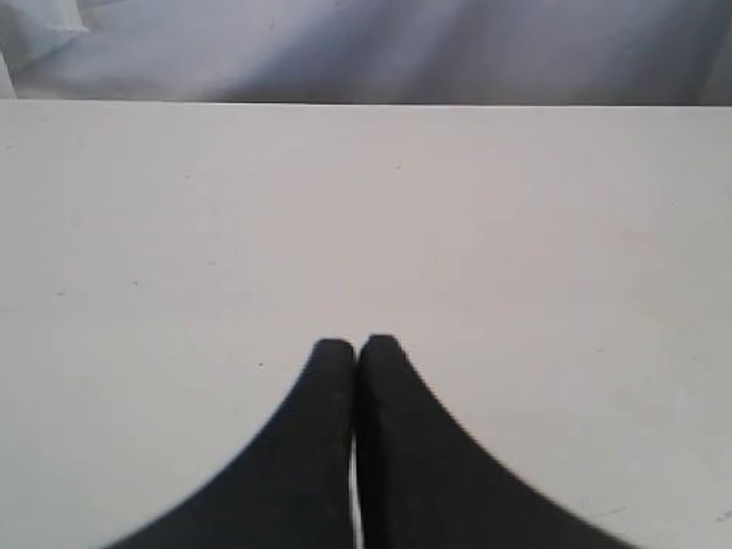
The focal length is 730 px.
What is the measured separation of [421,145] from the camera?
0.62 meters

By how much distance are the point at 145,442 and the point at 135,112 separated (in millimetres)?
396

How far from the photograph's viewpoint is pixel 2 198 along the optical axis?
1.727 ft

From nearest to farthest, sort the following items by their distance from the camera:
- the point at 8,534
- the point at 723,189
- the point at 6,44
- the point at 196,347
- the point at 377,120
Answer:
the point at 8,534 → the point at 196,347 → the point at 723,189 → the point at 377,120 → the point at 6,44

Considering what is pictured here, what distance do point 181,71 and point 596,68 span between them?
48.1 cm

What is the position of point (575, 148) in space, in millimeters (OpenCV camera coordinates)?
(176, -106, 619)

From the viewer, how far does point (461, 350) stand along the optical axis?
407 millimetres

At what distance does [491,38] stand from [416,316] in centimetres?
51.2

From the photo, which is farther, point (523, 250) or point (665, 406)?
point (523, 250)

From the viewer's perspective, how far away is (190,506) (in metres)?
0.07

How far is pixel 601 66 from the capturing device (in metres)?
0.86

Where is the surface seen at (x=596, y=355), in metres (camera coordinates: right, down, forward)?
(0.125, 0.043, 0.408)

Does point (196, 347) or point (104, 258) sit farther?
point (104, 258)

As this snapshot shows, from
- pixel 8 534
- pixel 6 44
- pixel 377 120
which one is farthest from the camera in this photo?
pixel 6 44

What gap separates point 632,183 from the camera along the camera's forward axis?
1.875 ft

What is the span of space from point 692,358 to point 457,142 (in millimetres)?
282

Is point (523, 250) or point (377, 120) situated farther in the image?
point (377, 120)

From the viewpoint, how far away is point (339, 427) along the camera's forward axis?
0.09 metres

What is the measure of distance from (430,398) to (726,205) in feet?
1.70

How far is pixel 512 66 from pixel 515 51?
18mm

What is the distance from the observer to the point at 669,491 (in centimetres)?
33.8

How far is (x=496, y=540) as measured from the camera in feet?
0.21

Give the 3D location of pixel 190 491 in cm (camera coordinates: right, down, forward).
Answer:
(-7.6, 9.4, 32.8)
